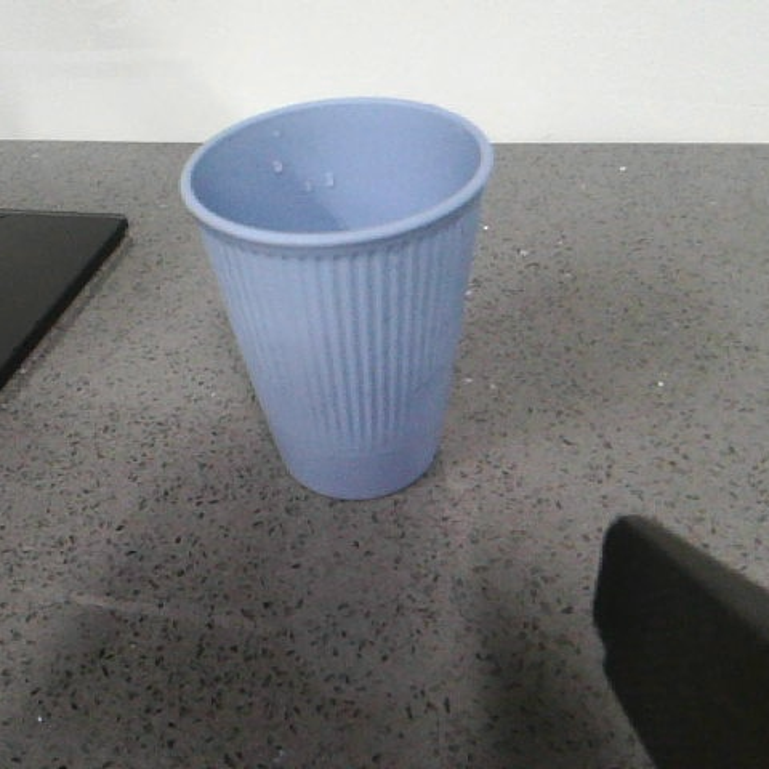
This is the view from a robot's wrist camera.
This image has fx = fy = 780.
Q1. Do you know how wide the cup is? Tell me briefly.
A1. 6.7 centimeters or so.

Q2. I need the length of the cup. Tell me briefly.
A2. 11.2 centimeters end to end.

Q3. please estimate depth for the cup
Tell me briefly.
A3. 24.5 centimeters, roughly.

